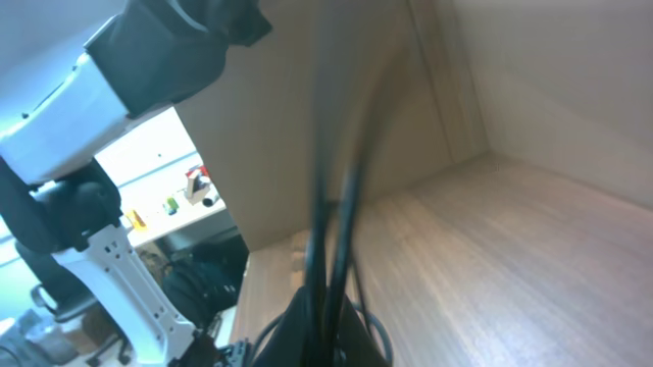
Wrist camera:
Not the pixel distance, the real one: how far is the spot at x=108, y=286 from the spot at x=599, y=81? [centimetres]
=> 77.6 centimetres
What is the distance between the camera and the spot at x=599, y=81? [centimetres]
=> 53.4 centimetres
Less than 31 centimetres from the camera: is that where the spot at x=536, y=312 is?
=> No
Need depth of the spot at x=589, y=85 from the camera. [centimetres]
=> 55.5 centimetres
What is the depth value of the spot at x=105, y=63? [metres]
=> 0.221 metres
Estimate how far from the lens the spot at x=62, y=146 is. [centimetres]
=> 29.2 centimetres
